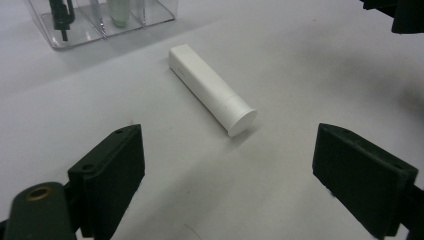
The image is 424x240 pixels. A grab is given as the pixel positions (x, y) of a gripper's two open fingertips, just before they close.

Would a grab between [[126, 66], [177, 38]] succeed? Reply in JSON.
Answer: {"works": false, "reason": "misses"}

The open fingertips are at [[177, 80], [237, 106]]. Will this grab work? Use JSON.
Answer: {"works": false, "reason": "finger_hits_object"}

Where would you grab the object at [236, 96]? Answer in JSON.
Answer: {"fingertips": [[185, 112], [224, 77]]}

